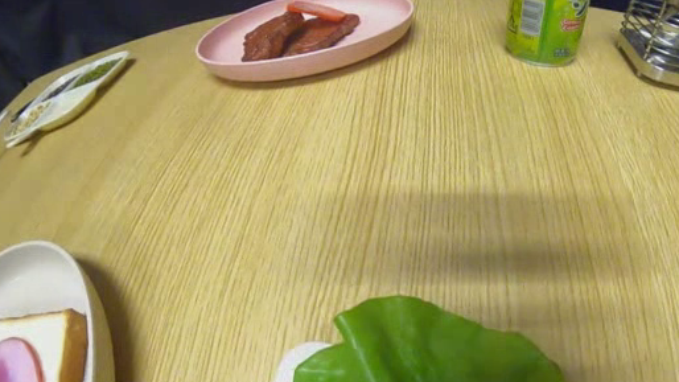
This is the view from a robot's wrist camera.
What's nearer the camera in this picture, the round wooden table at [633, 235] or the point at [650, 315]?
point at [650, 315]
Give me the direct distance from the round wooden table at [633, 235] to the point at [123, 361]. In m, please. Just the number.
0.279
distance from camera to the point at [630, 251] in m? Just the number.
0.179
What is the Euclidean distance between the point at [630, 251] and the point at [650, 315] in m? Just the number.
0.040
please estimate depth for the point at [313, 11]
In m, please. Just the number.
0.390
